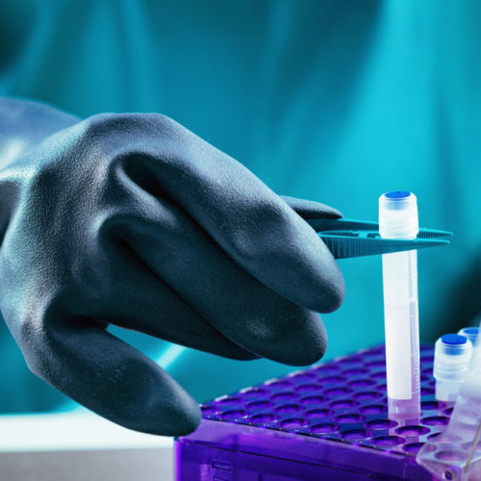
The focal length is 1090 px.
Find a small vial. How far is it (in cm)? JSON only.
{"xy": [401, 305], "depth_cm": 33.7}
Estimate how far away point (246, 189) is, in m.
0.313
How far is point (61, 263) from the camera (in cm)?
31.6
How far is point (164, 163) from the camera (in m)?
0.311
